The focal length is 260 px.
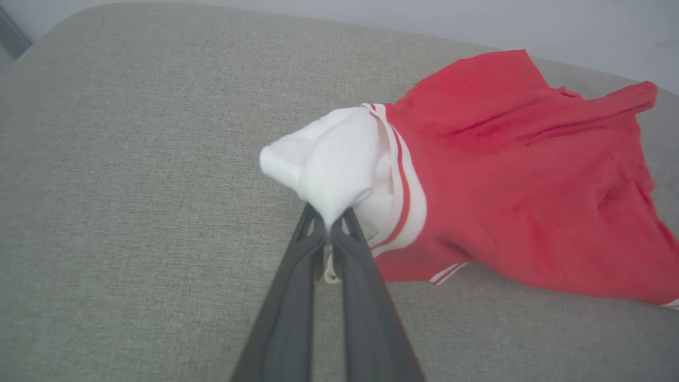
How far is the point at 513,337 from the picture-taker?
19.1 centimetres

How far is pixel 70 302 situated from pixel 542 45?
835 mm

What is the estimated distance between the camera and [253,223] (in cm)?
20.0

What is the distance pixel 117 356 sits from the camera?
0.157m

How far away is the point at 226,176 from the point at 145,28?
256 mm

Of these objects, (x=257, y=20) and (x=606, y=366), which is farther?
(x=257, y=20)

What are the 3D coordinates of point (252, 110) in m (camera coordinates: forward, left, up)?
(0.254, 0.083, 0.071)

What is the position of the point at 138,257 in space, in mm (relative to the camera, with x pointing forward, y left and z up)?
(181, 141, -54)

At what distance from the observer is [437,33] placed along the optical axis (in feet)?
1.760

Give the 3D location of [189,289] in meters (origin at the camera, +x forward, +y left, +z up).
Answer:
(0.177, 0.102, -0.074)

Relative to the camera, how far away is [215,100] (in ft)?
0.837

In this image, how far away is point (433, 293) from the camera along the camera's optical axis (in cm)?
19.5

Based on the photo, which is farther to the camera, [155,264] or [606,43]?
[606,43]

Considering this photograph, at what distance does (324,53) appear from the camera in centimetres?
31.7

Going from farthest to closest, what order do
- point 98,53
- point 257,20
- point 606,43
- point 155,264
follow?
point 606,43, point 257,20, point 98,53, point 155,264

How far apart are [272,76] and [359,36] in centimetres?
14.7

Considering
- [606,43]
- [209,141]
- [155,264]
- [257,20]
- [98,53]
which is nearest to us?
[155,264]

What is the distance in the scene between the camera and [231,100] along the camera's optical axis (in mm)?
257

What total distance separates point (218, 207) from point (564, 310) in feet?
0.955

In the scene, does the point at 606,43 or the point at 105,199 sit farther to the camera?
the point at 606,43

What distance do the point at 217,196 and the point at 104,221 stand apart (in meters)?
0.083

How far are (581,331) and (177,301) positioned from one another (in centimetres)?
31.0

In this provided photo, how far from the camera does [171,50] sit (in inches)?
11.42
